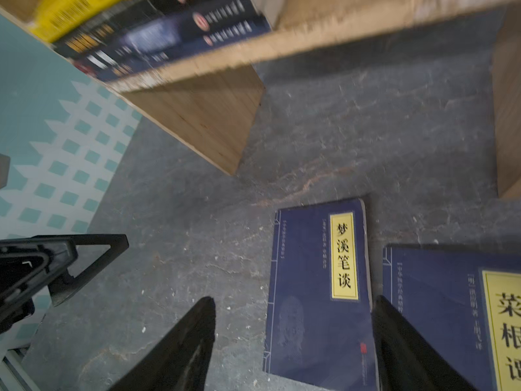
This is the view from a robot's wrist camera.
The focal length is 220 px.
Query: Leave the rightmost of the two items and take the other. Which one gets taken, the yellow book seen at column 60, row 15 or the navy book seen at column 318, row 345?
Result: the yellow book
Query: Is the yellow book seen at column 60, row 15's pixel column index in the image lower than the navy book seen at column 318, row 345's?
Result: yes
Query: Starting a slow upward pan at the bottom of the picture, which would a viewer see before the other: the navy book seen at column 318, row 345 or the yellow book seen at column 60, row 15?
Result: the navy book
Query: With y measured downward from the top of the image, whose center has the lower y number, the navy book seen at column 318, row 345 or the yellow book seen at column 60, row 15?
Result: the yellow book
